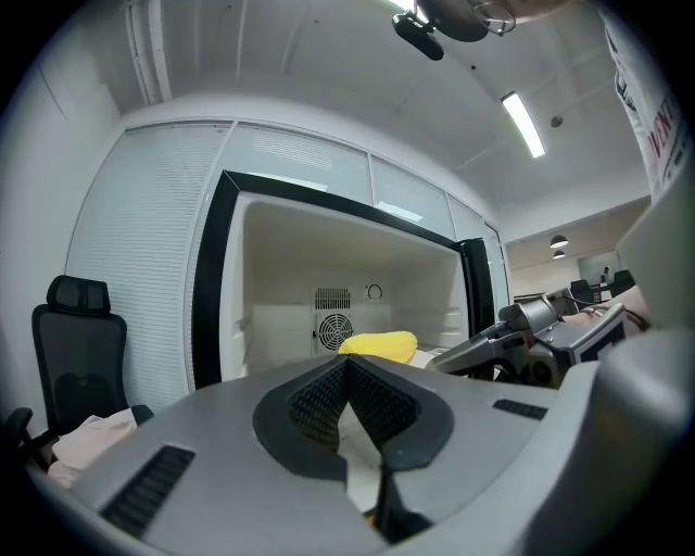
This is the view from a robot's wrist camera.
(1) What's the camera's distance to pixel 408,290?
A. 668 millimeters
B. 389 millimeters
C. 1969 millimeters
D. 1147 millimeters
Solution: B
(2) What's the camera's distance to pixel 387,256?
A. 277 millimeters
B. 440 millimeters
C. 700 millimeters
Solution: A
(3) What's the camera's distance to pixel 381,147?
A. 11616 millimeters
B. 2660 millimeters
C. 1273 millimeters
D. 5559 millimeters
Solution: C
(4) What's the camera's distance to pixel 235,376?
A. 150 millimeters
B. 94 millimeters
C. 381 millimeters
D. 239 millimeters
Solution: B
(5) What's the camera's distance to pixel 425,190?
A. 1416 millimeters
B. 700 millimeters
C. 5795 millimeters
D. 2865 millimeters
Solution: A
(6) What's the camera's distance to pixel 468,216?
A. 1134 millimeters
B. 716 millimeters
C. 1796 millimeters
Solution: C
